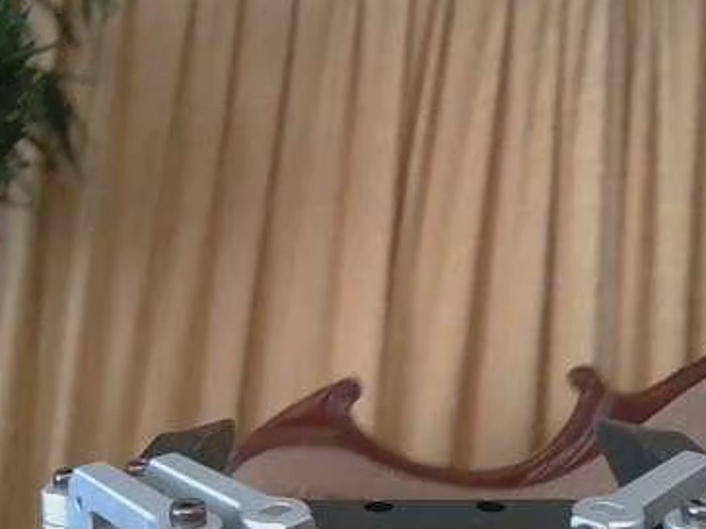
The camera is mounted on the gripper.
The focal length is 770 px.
sensor-to-spot at pixel column 236, row 4 distance: 2.42 m
the spot at pixel column 172, row 284 distance to camera: 2.34 m
lens-to-spot at pixel column 240, row 158 distance: 2.38 m
the spot at pixel column 72, row 389 distance from viewpoint: 2.27 m
distance camera to the spot at pixel column 386, row 335: 2.31 m
distance between the spot at pixel column 419, row 257 and the spot at pixel column 475, row 349: 0.33 m
